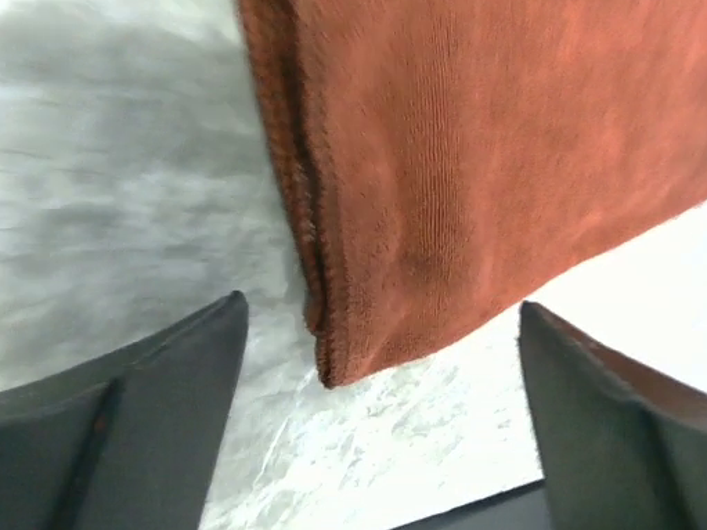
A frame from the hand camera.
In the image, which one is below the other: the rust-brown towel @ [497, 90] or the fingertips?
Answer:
the fingertips
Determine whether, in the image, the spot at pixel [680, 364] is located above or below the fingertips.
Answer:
below
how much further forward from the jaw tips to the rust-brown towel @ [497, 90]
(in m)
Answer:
0.079
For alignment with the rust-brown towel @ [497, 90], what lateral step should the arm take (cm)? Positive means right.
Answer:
3.8
